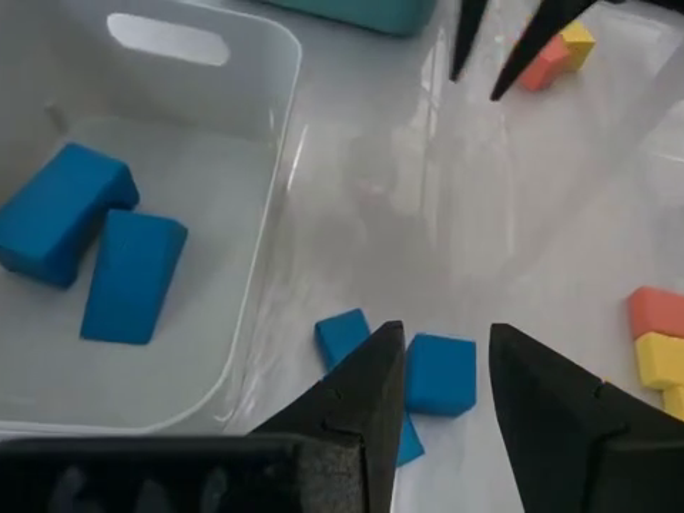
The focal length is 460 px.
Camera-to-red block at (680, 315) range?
Estimated at 28.8 cm.

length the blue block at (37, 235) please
It's 6.8 cm long.

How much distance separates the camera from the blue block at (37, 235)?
That's 20.0 cm.

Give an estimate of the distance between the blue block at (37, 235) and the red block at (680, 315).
They're about 34.8 cm apart.

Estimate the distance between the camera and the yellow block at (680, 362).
Depth: 27.5 cm.

